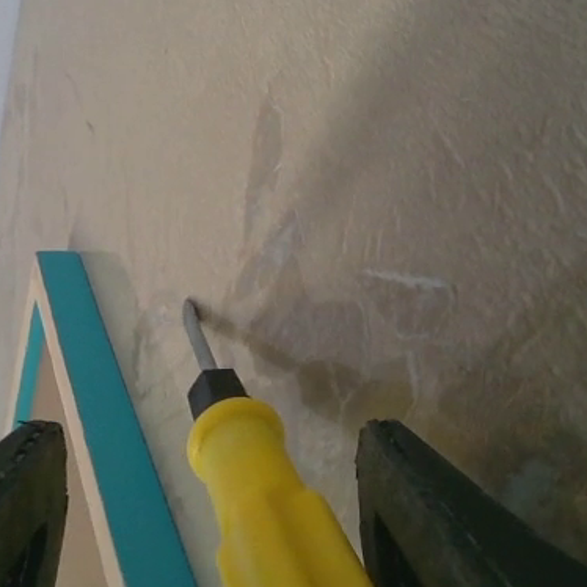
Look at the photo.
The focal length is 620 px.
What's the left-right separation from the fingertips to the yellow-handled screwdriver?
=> right 0.01 m
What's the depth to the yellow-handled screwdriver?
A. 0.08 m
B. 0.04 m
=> A
